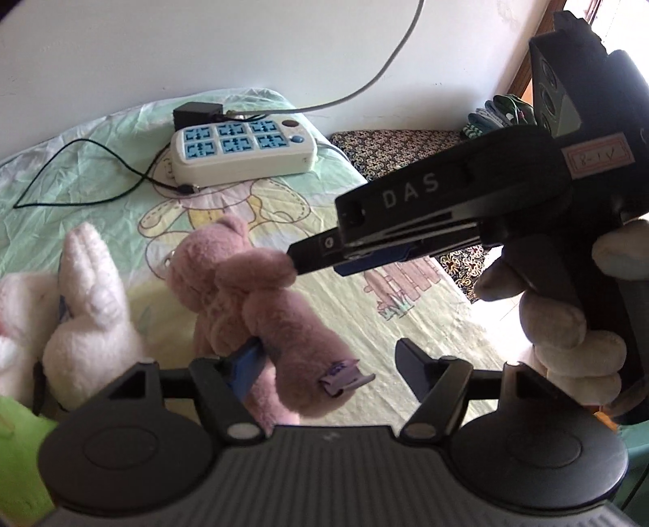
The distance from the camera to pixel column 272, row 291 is 14 cm.
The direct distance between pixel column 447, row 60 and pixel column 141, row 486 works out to 96 cm.
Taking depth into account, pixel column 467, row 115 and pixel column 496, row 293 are 102 cm apart.
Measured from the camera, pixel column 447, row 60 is 66 cm away.
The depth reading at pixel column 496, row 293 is 12 cm.
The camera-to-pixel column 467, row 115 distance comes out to 88 cm.
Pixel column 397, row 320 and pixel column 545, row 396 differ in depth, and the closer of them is pixel column 545, row 396.
